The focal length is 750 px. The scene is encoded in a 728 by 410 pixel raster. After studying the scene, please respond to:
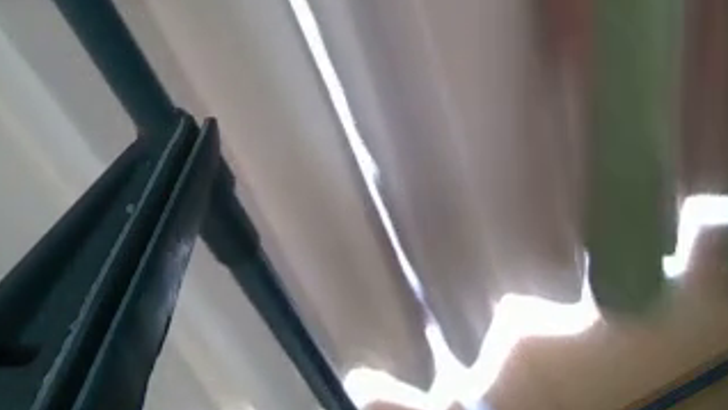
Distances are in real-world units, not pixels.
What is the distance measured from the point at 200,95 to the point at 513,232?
43.0cm

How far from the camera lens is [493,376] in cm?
104.8

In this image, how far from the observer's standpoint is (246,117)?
640 mm

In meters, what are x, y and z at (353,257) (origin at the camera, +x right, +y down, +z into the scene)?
(-0.008, 0.054, 0.802)

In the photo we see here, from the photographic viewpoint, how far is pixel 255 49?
59.8cm

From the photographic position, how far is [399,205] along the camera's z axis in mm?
772

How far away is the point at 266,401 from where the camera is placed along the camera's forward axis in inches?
36.76

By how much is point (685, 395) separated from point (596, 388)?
115 millimetres

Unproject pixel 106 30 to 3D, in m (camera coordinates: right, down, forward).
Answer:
(-0.099, -0.068, 0.297)

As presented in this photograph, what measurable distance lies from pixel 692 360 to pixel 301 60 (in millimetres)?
697

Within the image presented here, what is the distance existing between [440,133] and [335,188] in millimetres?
115

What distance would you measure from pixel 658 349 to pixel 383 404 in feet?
1.262

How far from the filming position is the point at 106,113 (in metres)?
0.605

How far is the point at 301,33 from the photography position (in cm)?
59.8

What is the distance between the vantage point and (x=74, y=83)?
0.575 metres

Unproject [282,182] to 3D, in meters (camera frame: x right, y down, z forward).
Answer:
(-0.073, -0.023, 0.701)

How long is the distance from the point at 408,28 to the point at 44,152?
305mm

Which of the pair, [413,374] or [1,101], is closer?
[1,101]

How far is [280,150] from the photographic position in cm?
67.5
